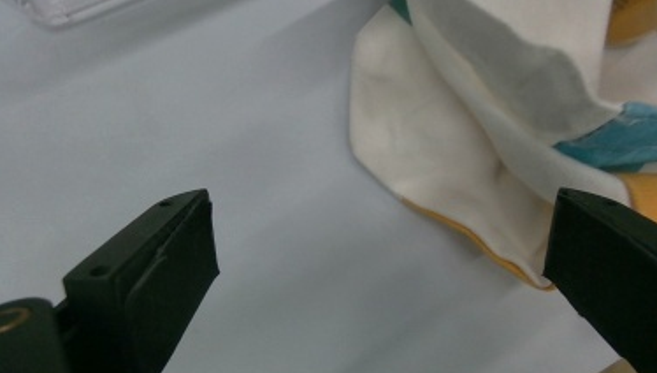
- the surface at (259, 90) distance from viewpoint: 17.5 cm
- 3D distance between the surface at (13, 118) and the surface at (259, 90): 10.3 cm
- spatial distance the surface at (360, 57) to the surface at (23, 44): 14.4 cm
